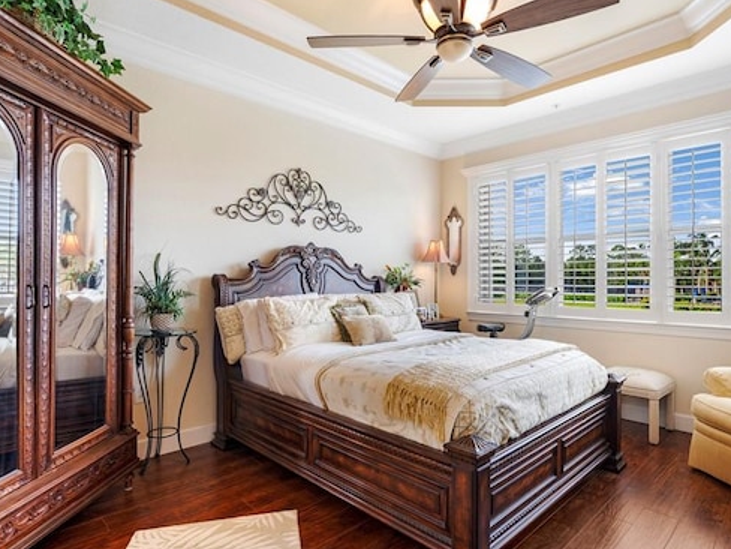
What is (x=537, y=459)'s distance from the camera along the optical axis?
85.0 inches

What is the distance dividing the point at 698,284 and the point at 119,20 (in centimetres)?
485

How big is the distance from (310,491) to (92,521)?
3.83 ft

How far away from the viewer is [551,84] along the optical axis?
380cm

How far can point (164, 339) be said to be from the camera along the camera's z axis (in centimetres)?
319

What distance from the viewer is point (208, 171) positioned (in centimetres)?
357

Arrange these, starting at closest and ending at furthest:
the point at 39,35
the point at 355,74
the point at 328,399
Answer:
the point at 39,35 → the point at 328,399 → the point at 355,74

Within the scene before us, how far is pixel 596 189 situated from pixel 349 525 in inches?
148

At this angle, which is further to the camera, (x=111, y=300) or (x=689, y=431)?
(x=689, y=431)

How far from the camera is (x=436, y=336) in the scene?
3569 millimetres

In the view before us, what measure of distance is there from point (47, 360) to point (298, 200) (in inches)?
99.4

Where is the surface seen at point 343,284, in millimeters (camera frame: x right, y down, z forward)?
(-212, 103, 4382)

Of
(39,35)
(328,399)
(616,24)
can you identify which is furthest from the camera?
(616,24)

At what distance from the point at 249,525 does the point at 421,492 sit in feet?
3.24

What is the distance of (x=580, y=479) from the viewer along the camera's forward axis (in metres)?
2.47

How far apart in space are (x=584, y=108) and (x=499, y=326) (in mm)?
2337

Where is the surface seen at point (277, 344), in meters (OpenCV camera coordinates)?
(-0.63, 0.51, 3.16)

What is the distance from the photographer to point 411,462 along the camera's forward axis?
2.01 metres

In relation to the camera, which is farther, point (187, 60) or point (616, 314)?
point (616, 314)

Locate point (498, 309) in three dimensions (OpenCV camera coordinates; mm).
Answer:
(1587, 423, 5008)

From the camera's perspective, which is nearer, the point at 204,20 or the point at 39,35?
the point at 39,35

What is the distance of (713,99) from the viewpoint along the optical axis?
348 cm

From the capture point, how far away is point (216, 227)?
3620 millimetres
